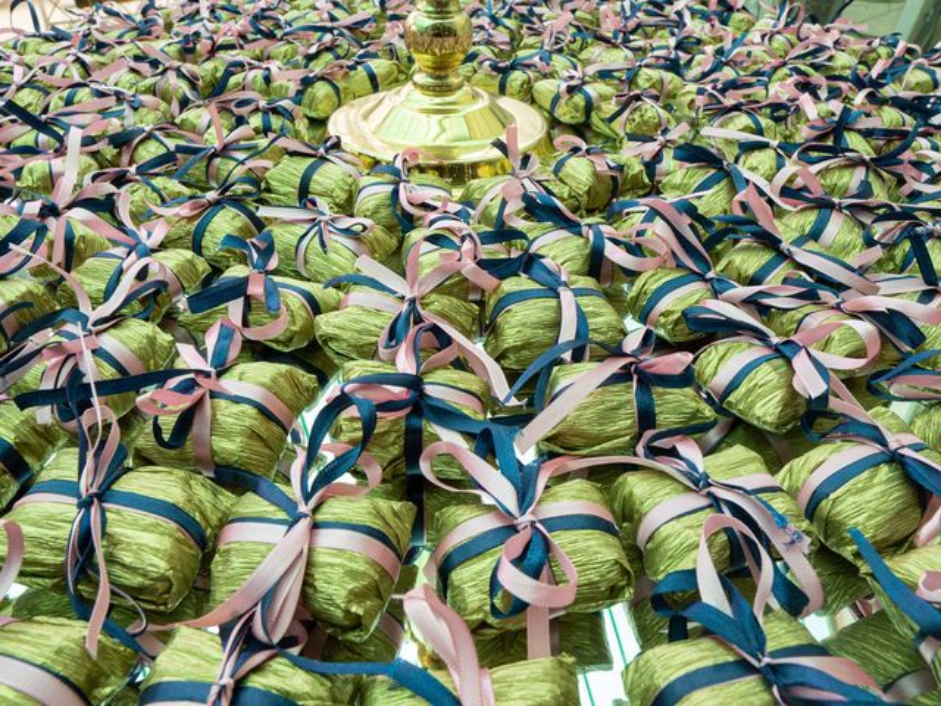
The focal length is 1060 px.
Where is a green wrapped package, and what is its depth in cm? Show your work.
Position in the image: (328, 559)
Opposite edges: (216, 553), (400, 562)
Size in the image = √((400 − 216)² + (562 − 553)²) = 184 px
Actual size ≈ 6.8 cm
Depth = focal length × actual size ÷ size in the image = 1060 × 6.8 ÷ 184 = 39.2 cm
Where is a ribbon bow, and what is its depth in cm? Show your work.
Position in the image: (247, 289)
Opposite edges: (241, 334), (256, 236)
Size in the image = √((256 − 241)² + (334 − 236)²) = 99 px
Actual size ≈ 4.7 cm
Depth = focal length × actual size ÷ size in the image = 1060 × 4.7 ÷ 99 = 50.3 cm
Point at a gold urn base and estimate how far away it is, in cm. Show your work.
Position in the image: (440, 128)
Opposite edges: (328, 122), (546, 134)
Size in the image = √((546 − 328)² + (134 − 122)²) = 218 px
Actual size ≈ 14.0 cm
Depth = focal length × actual size ÷ size in the image = 1060 × 14.0 ÷ 218 = 68.1 cm
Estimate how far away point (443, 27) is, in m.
0.642
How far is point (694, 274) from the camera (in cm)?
52.2
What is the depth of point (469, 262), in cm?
51.4
